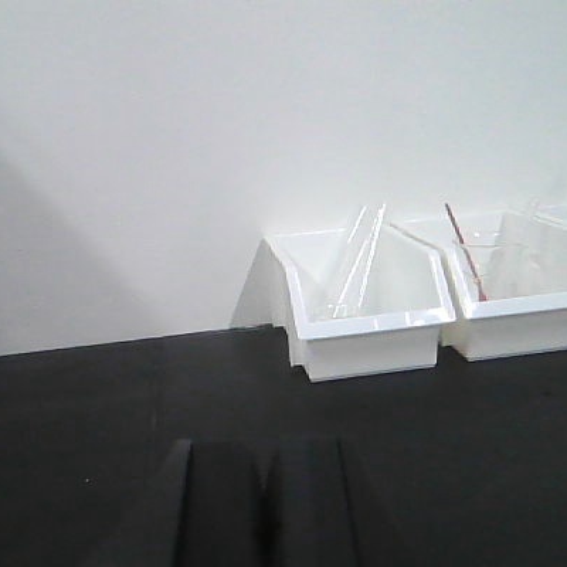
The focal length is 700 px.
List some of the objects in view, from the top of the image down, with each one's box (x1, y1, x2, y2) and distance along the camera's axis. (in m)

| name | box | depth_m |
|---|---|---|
| clear glass tube | [316, 204, 386, 320] | 0.854 |
| white plastic bin | [265, 227, 455, 381] | 0.747 |

